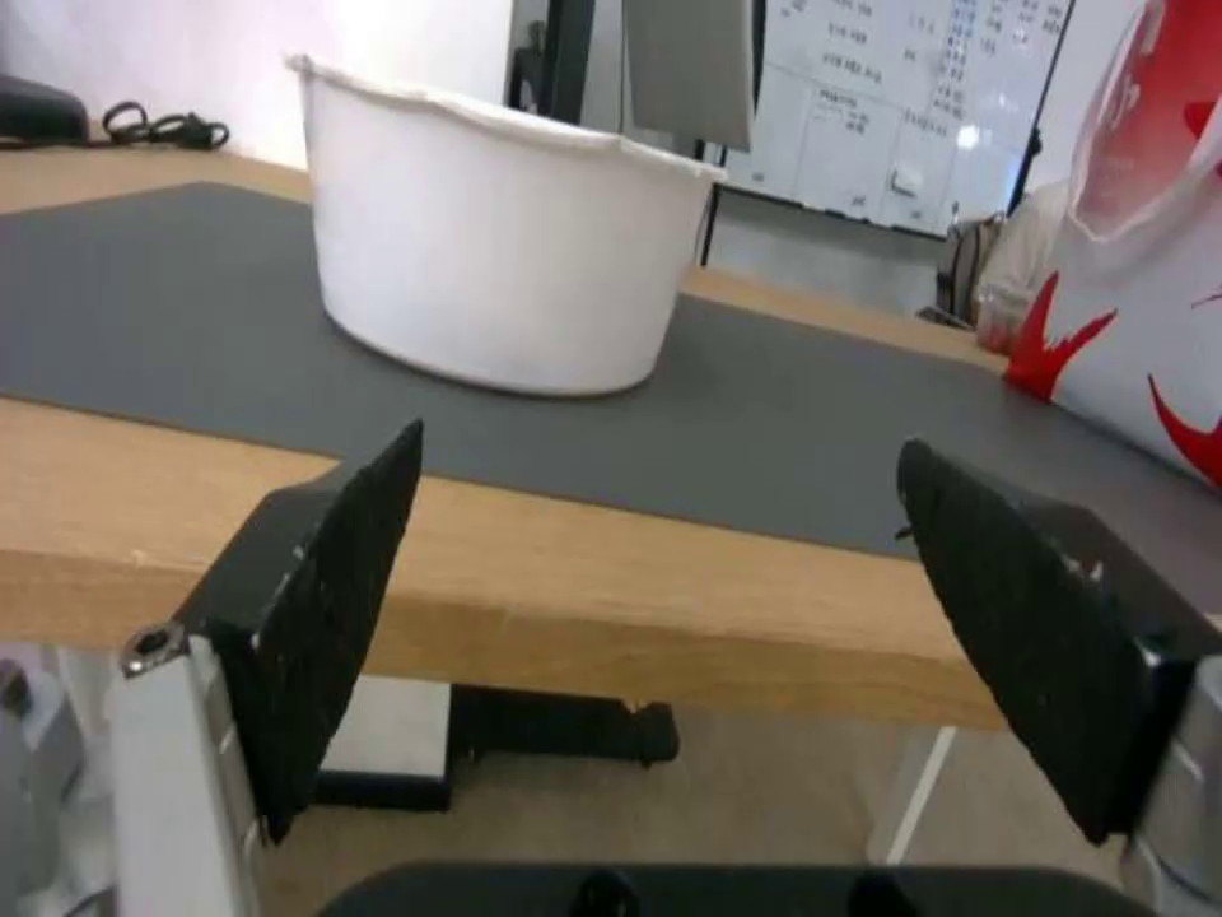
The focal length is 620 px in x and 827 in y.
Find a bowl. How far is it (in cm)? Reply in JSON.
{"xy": [498, 246], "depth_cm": 25.8}
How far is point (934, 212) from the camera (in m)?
2.91
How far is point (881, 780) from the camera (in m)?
1.39
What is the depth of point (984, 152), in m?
2.85
